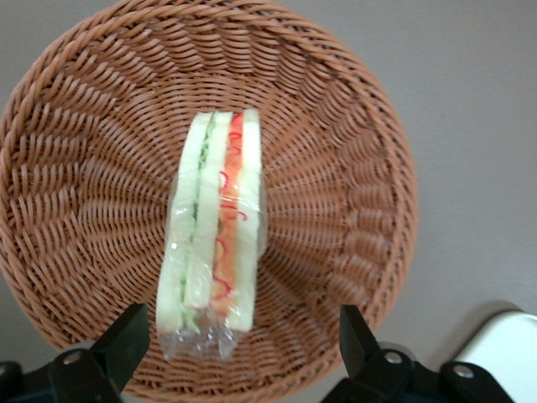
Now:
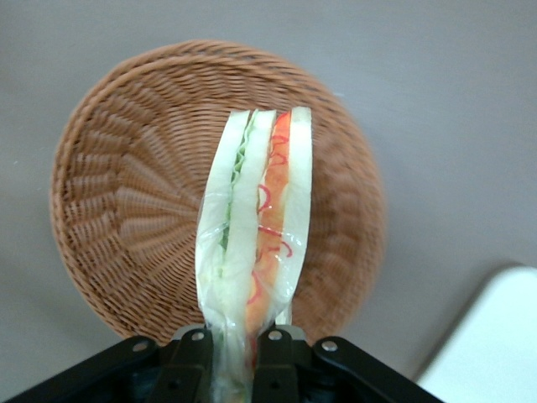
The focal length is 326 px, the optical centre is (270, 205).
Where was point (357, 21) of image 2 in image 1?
[405, 23]
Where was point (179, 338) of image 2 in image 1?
on the gripper
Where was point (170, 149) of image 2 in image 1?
[167, 122]
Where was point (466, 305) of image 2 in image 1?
[461, 345]
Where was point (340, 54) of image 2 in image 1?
[381, 55]
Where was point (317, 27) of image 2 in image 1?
[363, 19]
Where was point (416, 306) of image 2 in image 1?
[411, 342]
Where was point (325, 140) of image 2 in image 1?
[361, 145]
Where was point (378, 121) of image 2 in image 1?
[408, 136]
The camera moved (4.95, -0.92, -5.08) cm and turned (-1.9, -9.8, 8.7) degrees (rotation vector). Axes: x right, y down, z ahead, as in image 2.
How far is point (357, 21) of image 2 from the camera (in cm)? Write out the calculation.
Match in image 1: (405, 23)
Lens distortion: small
With the camera's turn undone = (405, 23) rotated by (1.9, 9.8, -8.7) degrees = (445, -33)
Disparity in x = 445 - 357 = 88 px
Pixels from centre = 445 - 270 = 175 px
Depth = (focal length * move right - pixels from centre * move ahead) / disparity = (326 * 4.95 - 175 * (-5.08)) / 88 = (1613.7 - (-889)) / 88 = 2502.7 / 88 = 28.4 cm
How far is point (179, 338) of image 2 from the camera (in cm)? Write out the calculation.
Match in image 1: it moves with the camera, so can't triangulate
Depth by eye ~ 11.6 cm
